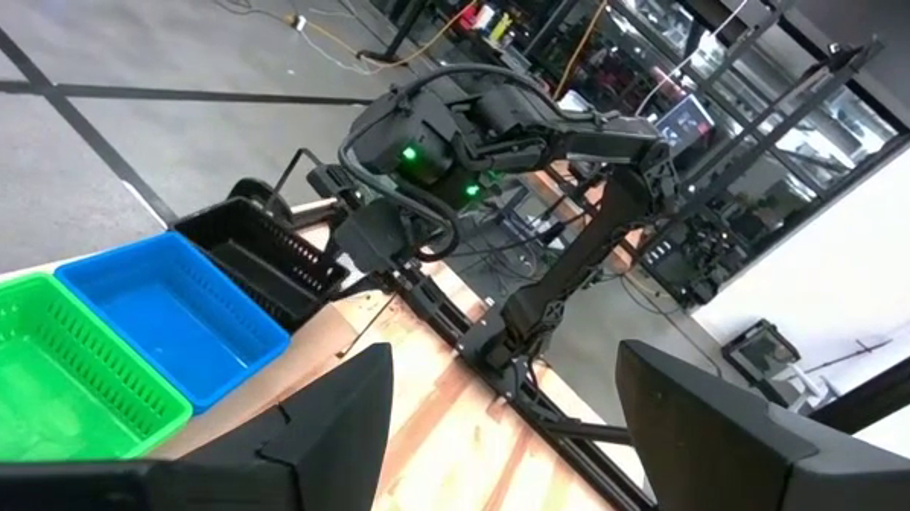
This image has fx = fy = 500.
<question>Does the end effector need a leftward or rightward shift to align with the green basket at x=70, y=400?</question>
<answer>left</answer>
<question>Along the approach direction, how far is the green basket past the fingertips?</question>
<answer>~21.3cm</answer>
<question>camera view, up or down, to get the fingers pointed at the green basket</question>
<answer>down</answer>
